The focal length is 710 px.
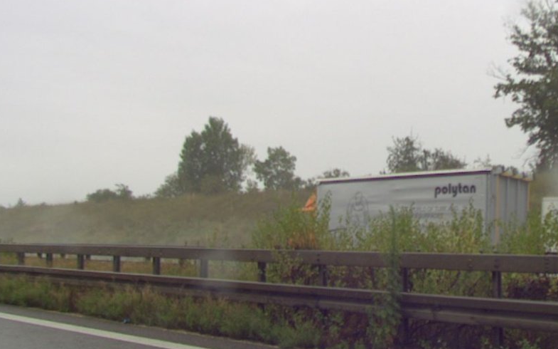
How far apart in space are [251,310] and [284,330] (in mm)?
925

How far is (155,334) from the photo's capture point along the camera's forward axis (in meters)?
10.9

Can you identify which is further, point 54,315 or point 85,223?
point 85,223

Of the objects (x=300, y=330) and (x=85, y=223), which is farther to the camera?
(x=85, y=223)

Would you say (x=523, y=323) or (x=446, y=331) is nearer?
(x=523, y=323)

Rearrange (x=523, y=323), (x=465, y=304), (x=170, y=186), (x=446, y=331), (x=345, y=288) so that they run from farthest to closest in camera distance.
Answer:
(x=170, y=186), (x=345, y=288), (x=446, y=331), (x=465, y=304), (x=523, y=323)

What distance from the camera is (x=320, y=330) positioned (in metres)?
8.83

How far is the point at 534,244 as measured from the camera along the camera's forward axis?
8.65m

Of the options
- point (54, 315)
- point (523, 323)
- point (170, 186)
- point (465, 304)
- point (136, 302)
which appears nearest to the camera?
point (523, 323)

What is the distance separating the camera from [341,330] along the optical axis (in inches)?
366

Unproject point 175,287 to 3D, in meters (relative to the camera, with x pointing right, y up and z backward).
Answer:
(-1.62, -1.75, -11.36)

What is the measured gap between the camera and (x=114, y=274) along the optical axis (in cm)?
1461

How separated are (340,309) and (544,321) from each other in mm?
2781

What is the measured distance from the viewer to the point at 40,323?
39.0 feet

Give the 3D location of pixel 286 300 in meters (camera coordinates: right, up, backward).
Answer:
(0.11, -1.63, -9.39)

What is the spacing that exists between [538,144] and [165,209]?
33520 mm

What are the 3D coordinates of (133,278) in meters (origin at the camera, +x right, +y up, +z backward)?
(-2.40, -1.70, -12.03)

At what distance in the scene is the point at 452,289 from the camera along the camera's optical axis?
815 cm

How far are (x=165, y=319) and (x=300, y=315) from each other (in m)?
2.09

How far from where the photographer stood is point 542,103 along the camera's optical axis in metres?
49.0

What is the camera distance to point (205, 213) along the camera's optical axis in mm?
59223

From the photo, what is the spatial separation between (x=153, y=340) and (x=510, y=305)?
619cm

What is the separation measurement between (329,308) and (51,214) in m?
77.9
